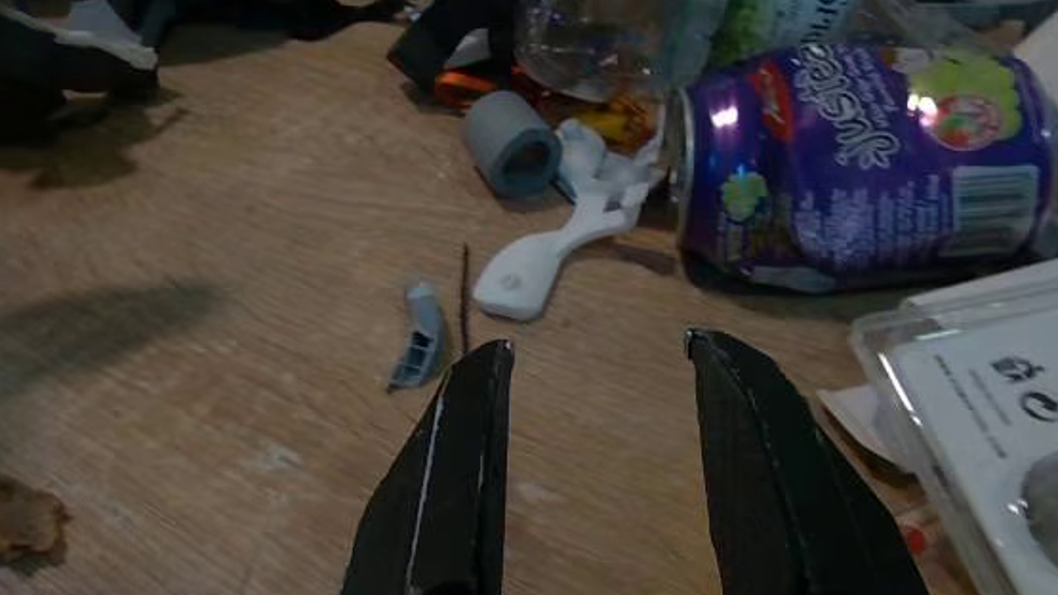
Do you know how wide the can seen at <860, 163> is? Answer in inches. 4.0in
depth of the can seen at <860, 163>
Answer in inches. 8.5in
